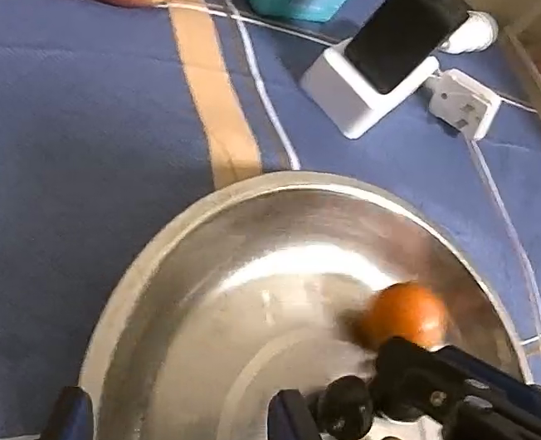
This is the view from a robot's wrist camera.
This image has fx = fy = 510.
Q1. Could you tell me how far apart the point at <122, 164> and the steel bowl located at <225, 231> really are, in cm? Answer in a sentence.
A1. They're about 5 cm apart.

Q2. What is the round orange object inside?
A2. The metal bowl

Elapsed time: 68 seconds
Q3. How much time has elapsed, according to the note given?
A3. 68 seconds

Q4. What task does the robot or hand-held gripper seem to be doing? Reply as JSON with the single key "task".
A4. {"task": "picking up or placing an item in a metal bowl"}

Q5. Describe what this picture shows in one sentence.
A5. A wrist-mounted camera looks past black gripper parts into a shiny metal bowl holding a round orange object, set on a blue surface with an orange stripe, near some white and black items and cables.

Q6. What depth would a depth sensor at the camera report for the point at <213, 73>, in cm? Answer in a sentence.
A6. I'd estimate 26 cm.

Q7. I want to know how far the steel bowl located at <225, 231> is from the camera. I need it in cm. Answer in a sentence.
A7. I'd say 19 cm.

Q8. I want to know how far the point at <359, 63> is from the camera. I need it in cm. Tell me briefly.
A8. Close to 29 cm.

